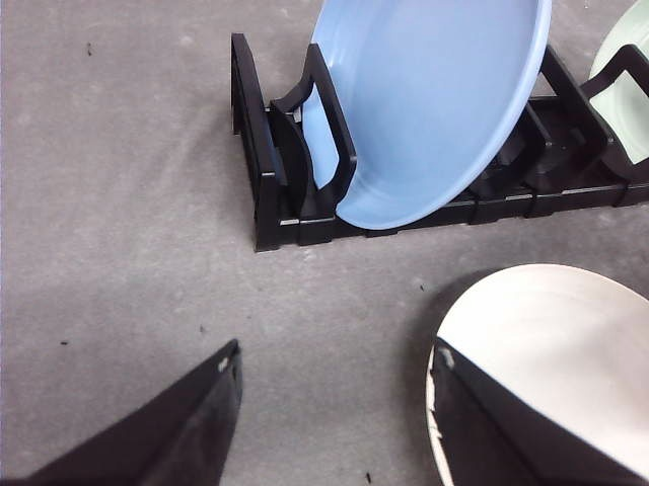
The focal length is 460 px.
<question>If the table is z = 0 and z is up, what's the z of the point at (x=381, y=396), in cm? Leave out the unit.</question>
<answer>0.0</answer>
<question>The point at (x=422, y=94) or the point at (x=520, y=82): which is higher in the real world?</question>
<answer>point at (x=520, y=82)</answer>
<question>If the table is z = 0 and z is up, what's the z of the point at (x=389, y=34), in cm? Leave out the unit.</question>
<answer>9.2</answer>
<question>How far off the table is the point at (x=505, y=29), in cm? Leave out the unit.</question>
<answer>15.3</answer>
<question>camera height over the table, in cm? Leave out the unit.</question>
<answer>27.2</answer>
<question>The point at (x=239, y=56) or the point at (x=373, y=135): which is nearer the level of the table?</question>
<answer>point at (x=373, y=135)</answer>
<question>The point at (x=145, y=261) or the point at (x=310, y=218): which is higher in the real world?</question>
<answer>point at (x=310, y=218)</answer>
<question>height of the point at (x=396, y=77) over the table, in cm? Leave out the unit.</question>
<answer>8.3</answer>
